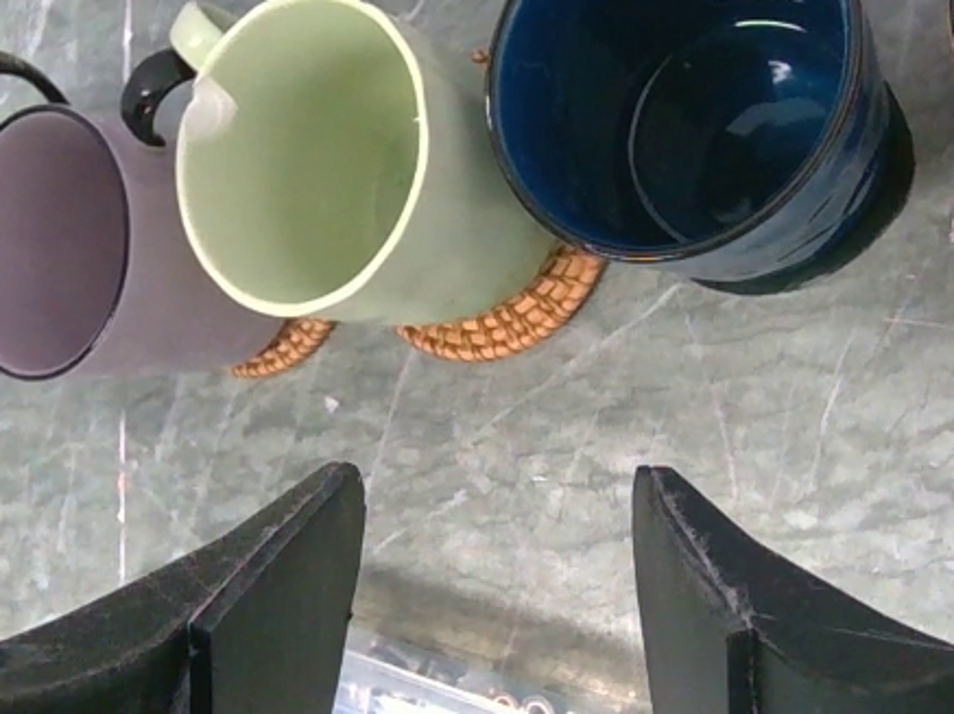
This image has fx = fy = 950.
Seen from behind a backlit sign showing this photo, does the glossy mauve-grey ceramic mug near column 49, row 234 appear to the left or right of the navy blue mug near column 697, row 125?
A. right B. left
A
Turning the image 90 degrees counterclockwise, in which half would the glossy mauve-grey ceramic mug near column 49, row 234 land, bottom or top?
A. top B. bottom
B
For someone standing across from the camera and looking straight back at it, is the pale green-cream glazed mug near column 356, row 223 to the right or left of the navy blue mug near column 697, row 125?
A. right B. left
A
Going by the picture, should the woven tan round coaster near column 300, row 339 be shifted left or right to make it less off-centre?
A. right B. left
A
